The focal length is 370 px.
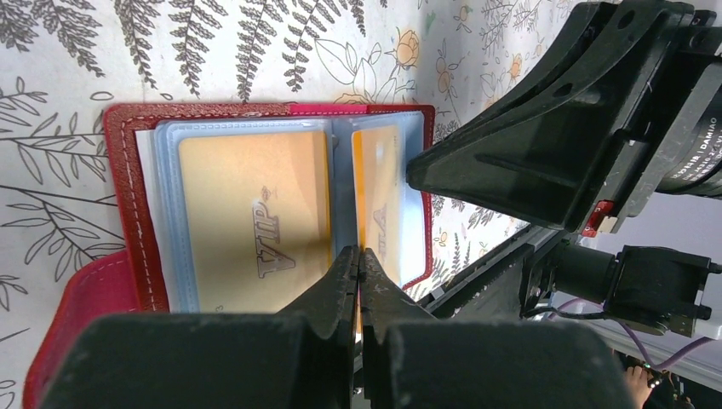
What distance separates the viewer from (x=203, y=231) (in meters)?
0.118

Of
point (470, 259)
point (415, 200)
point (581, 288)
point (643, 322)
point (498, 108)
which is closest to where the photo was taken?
point (498, 108)

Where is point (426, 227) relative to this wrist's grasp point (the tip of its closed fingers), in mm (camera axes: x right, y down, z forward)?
(41, -7, 70)

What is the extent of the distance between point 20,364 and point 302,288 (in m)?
0.087

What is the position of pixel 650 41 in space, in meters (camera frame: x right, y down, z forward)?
(0.110, -0.064, 0.139)

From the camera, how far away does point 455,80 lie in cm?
22.1

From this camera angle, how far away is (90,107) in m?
0.095

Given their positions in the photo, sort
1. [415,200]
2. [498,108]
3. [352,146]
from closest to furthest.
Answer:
[352,146], [498,108], [415,200]

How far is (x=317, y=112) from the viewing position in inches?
5.83

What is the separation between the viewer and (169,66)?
0.350 ft

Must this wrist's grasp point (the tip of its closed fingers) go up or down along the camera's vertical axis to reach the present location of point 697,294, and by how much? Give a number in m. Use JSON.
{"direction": "down", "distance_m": 0.064}

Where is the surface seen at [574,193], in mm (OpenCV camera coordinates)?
(99, -7, 170)

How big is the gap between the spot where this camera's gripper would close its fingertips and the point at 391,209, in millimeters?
42

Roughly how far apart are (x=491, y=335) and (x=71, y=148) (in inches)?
4.33

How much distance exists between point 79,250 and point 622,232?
81.1 cm

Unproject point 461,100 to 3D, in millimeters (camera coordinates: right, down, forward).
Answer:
(63, -68, 232)

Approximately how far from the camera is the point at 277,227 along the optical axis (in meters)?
0.138

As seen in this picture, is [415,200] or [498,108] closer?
[498,108]

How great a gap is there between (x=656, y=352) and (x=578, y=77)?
0.634 m

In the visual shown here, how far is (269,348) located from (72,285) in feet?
0.323

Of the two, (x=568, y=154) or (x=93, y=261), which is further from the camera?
(x=568, y=154)

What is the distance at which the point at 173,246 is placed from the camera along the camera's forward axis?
11.3 cm

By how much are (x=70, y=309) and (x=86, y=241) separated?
19 millimetres

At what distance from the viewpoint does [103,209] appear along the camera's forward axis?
0.102 metres

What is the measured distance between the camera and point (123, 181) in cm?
10.1

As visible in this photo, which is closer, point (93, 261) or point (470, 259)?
point (93, 261)

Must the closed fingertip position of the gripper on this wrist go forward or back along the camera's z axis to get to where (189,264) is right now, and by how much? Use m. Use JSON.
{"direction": "back", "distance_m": 0.032}
